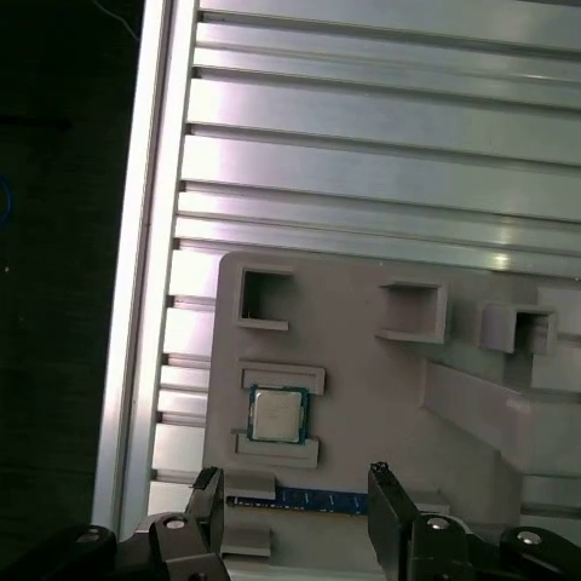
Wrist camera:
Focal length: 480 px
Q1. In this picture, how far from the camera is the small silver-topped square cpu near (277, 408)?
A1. Approx. 30.9 centimeters.

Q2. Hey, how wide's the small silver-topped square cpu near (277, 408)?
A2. Approx. 3.8 centimeters.

